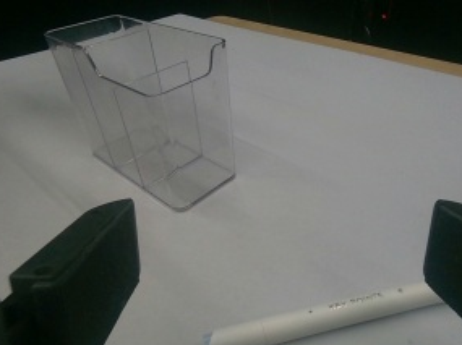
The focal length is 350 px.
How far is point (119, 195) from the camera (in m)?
0.263
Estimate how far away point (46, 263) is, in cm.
6.2
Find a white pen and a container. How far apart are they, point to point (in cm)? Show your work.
White pen: pixel (265, 332), depth ≈ 16.2 cm
Container: pixel (162, 80), depth ≈ 23.9 cm
Offset across the image ≈ 15.6 cm
Depth offset = 23.9 - 16.2 = 7.7 cm
Distance = √(offset across the image² + depth offset²) = √(15.6² + 7.7²) = 17.4 cm
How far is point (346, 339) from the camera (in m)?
0.169
